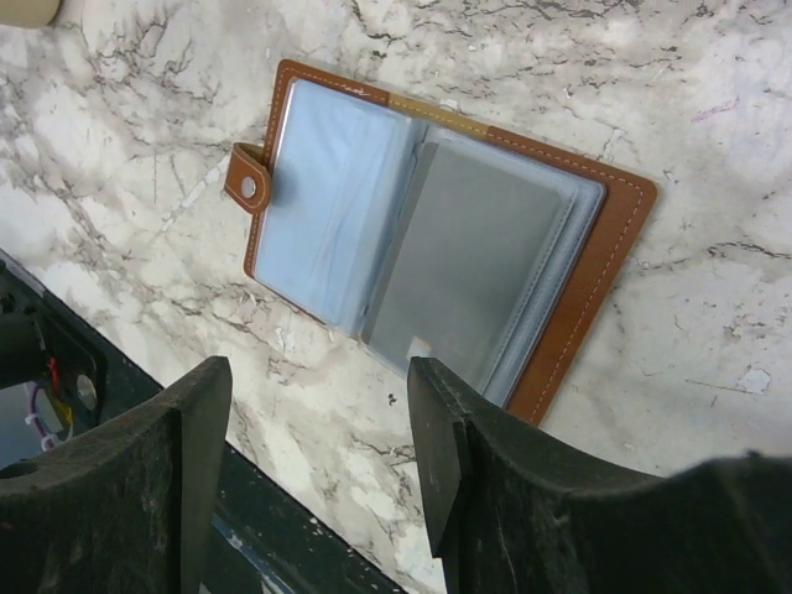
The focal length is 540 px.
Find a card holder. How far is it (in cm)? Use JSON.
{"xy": [431, 217], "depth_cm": 19.4}
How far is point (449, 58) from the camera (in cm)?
19.2
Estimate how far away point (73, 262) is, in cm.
41.6
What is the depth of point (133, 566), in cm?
7.6
